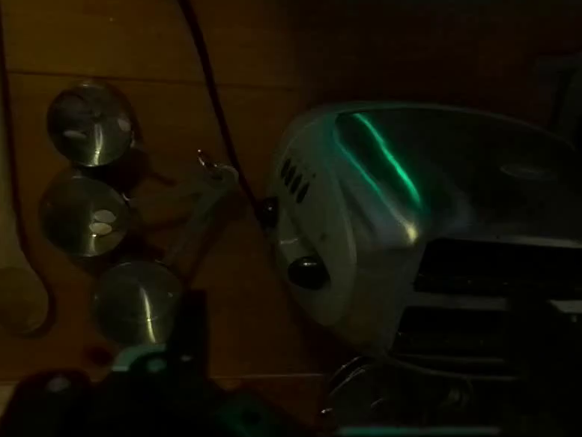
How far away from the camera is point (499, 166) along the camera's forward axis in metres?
0.37

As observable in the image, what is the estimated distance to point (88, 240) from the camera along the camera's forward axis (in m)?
0.45

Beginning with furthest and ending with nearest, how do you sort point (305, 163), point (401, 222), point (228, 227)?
point (228, 227) > point (305, 163) > point (401, 222)

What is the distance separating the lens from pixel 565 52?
479 mm

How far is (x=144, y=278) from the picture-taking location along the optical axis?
46.8 centimetres

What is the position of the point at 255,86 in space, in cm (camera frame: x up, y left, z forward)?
(10.5, 2.9, 44.4)

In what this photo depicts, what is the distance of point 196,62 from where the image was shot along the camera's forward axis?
0.43 meters

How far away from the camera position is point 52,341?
1.687 ft

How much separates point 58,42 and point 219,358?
332 mm

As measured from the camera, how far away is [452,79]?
0.47 meters

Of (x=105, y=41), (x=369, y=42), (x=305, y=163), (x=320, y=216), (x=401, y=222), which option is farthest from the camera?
(x=369, y=42)

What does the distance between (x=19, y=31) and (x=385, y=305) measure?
1.061 feet

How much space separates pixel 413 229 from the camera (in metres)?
0.32

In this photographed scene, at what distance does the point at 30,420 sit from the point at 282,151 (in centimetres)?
35.1

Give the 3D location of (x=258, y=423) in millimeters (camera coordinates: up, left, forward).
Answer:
(-34, 5, 89)

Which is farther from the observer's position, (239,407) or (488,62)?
(488,62)

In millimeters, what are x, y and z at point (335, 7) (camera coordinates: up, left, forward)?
(161, -33, 429)

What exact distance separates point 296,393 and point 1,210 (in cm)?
35.4

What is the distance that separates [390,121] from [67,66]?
0.24 m

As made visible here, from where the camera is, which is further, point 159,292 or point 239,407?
point 159,292

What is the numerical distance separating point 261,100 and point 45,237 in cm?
21.1

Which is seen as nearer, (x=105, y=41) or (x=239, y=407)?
(x=239, y=407)

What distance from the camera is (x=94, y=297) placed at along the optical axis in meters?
0.46
